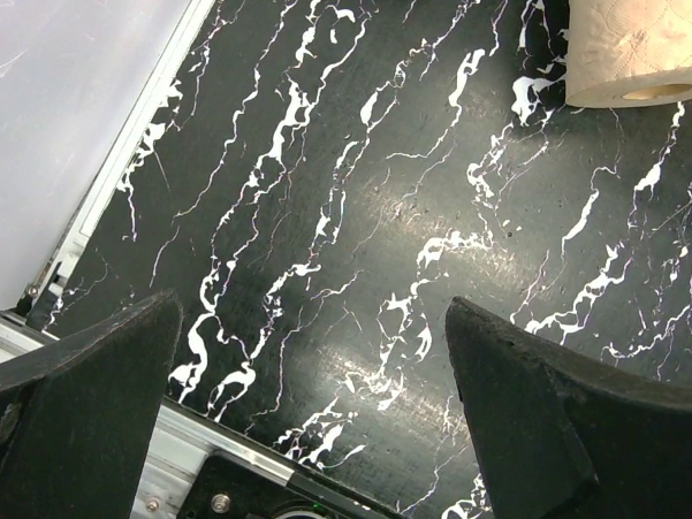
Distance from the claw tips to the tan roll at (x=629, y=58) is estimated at 279 mm.
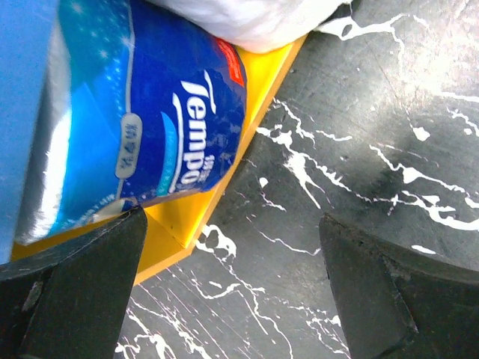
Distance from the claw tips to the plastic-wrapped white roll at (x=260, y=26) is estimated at 89 mm.
